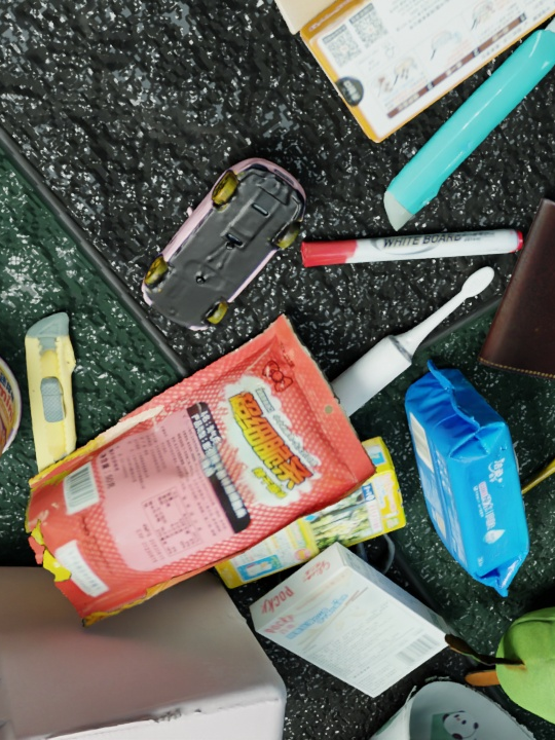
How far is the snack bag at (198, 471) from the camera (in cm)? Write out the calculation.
Opposite edges: (45, 568), (330, 386)
Actual size: about 21.4 cm
Apparent size = sqrt((330 - 45)^2 + (568 - 386)^2) = 338 px
Focal length: about 940 px
Distance = focal length * actual size / apparent size = 940 * 21.4 / 338 = 59.5 cm
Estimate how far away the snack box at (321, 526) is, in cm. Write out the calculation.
Opposite edges: (214, 567), (402, 501)
Actual size: about 13.9 cm
Apparent size = sqrt((402 - 214)^2 + (567 - 501)^2) = 199 px
Distance = focal length * actual size / apparent size = 940 * 13.9 / 199 = 65.7 cm
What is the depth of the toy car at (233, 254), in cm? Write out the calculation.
Opposite edges: (288, 172), (167, 319)
Actual size: about 11.5 cm
Apparent size = sqrt((288 - 167)^2 + (319 - 172)^2) = 190 px
Distance = focal length * actual size / apparent size = 940 * 11.5 / 190 = 56.9 cm
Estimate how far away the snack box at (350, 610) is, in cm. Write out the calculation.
Opposite edges: (287, 578), (414, 670)
Actual size: about 12.0 cm
Apparent size = sqrt((414 - 287)^2 + (670 - 578)^2) = 157 px
Distance = focal length * actual size / apparent size = 940 * 12.0 / 157 = 71.8 cm
